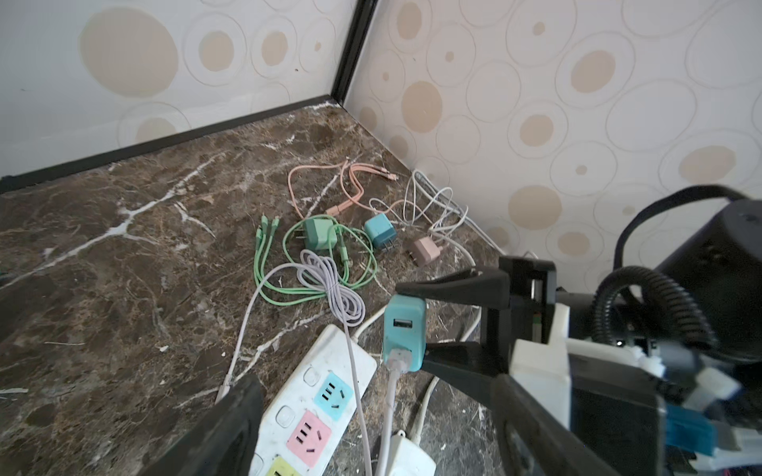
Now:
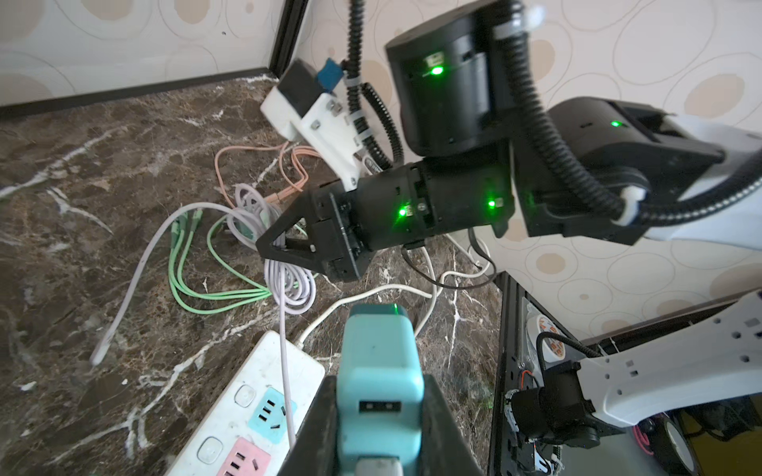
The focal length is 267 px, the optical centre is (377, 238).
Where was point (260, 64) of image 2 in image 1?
[323, 92]
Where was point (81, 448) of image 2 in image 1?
[196, 400]
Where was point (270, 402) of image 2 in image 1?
[331, 385]
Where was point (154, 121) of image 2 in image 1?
[244, 147]
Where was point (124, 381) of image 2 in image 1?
[223, 353]
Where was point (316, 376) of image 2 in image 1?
[369, 368]
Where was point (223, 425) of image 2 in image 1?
[295, 398]
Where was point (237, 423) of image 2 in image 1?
[305, 398]
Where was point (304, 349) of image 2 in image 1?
[359, 343]
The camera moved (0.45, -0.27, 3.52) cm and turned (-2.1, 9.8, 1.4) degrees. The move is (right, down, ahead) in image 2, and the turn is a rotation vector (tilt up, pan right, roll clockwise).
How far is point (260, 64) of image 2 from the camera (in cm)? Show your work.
Match in image 1: (323, 92)
Lens distortion: small, but non-square pixels can throw off triangulation
Depth by eye ≈ 59.6 cm
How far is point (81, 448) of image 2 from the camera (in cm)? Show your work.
Match in image 1: (196, 400)
Lens distortion: small, but non-square pixels can throw off triangulation
Depth by eye ≈ 20.4 cm
